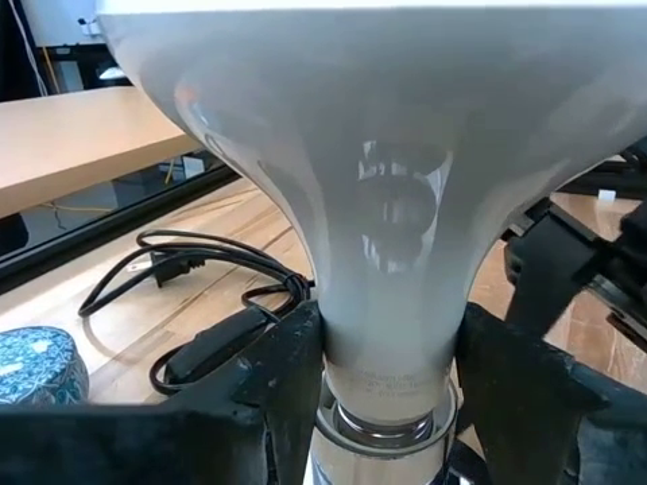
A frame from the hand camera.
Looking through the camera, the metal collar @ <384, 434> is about 10.8 cm away.
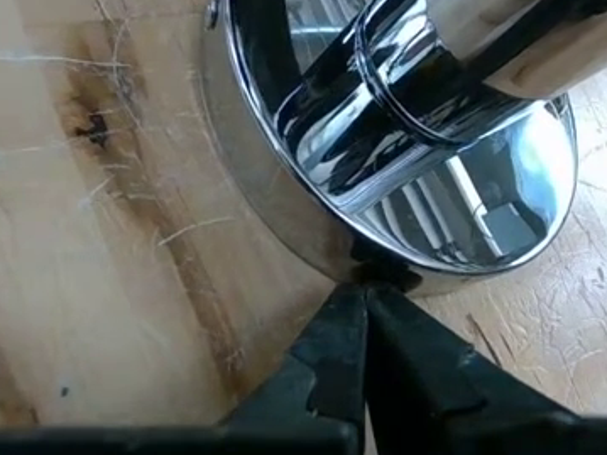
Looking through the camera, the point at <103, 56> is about 10.5 cm away.
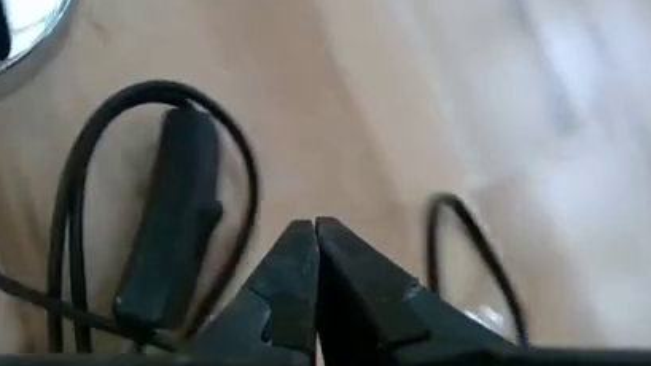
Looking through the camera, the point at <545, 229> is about 22.9 cm away.
